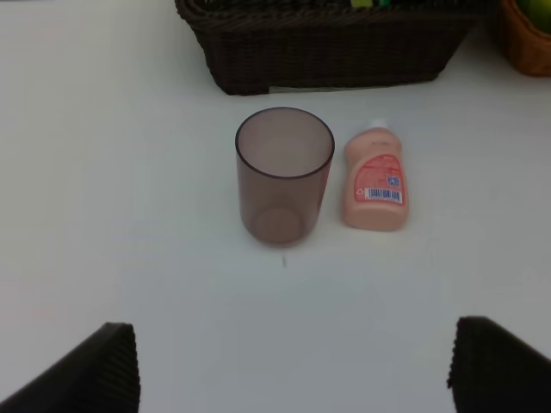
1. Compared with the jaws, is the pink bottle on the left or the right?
Right
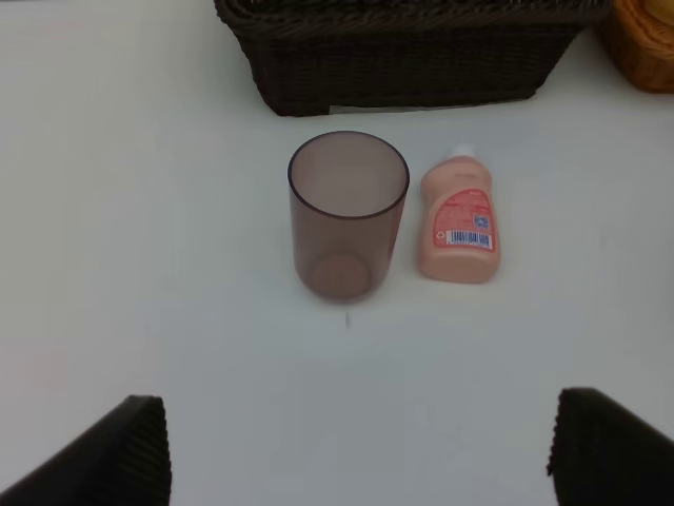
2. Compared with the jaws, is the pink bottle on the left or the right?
Right
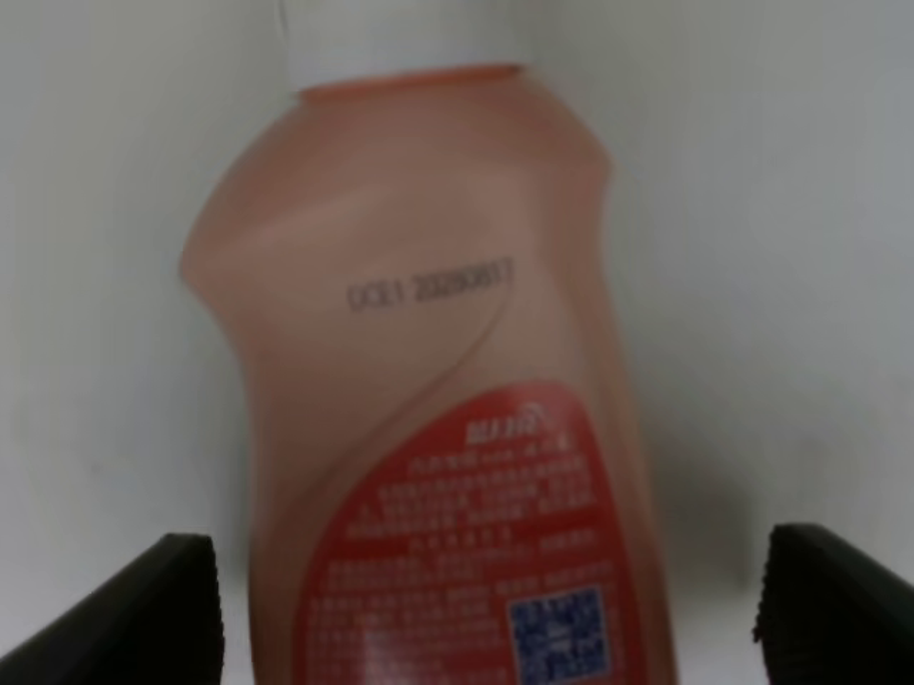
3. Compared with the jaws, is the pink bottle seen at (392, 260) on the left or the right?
Left
